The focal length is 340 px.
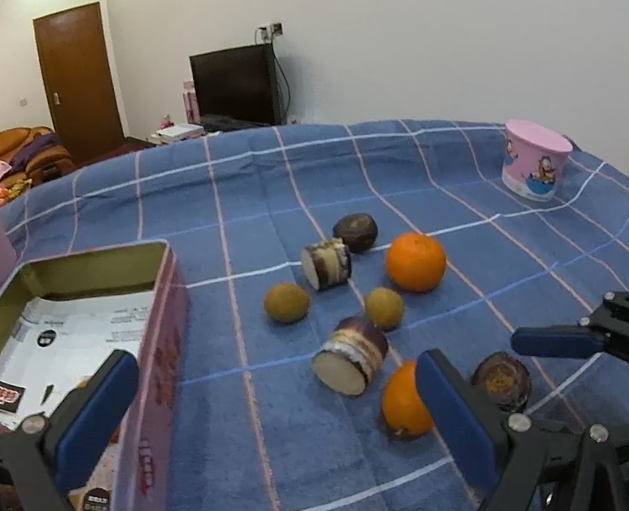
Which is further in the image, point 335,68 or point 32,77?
point 32,77

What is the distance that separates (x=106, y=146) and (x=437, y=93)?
13.430 ft

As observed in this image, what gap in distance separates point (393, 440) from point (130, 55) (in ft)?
13.160

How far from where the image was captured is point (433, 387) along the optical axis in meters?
0.096

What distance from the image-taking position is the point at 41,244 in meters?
0.306

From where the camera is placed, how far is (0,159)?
2.147 meters

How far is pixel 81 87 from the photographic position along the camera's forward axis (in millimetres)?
2942

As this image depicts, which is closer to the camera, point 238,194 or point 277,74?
point 238,194

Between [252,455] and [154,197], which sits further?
[154,197]

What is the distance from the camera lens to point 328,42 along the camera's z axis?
126.8cm

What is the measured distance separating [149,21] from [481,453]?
3.386 metres

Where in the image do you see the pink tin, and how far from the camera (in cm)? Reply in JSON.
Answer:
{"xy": [155, 376], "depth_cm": 14.4}

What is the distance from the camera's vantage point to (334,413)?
16.2 cm

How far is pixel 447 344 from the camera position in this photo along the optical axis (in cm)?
19.7

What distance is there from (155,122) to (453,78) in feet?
9.798

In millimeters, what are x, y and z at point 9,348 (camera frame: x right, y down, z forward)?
(-233, 73, 167)

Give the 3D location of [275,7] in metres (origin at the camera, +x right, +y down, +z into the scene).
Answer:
(-0.154, -1.258, 1.332)

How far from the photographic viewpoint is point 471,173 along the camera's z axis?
0.422 m
